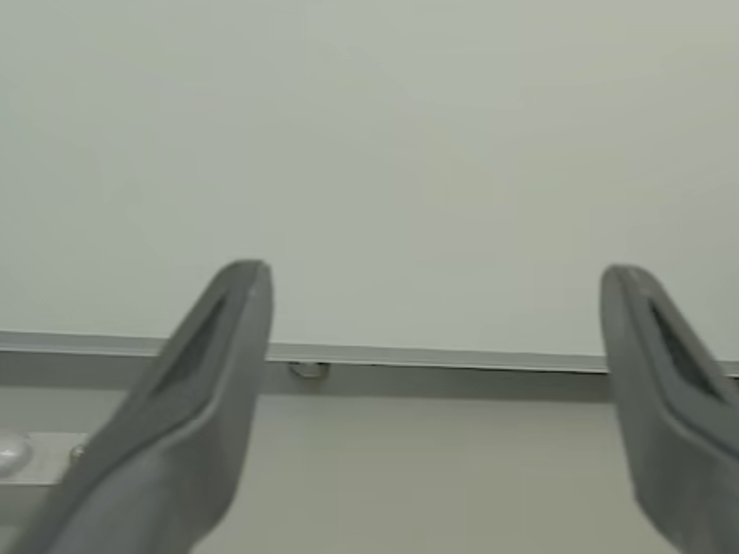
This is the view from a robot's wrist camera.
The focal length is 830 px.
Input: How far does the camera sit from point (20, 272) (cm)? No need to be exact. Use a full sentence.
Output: From where the picture was taken, point (20, 272) is about 66 centimetres away.
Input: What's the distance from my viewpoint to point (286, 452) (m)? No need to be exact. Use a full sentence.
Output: From the lens, point (286, 452) is about 0.74 metres away.
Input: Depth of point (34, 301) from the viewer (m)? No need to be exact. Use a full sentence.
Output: Point (34, 301) is at a depth of 0.68 metres.
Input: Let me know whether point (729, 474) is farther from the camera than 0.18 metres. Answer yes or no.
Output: no
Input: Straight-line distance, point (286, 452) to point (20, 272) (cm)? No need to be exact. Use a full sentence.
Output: The estimated distance from point (20, 272) to point (286, 452) is 27 centimetres.
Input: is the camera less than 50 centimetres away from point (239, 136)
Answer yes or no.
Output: no
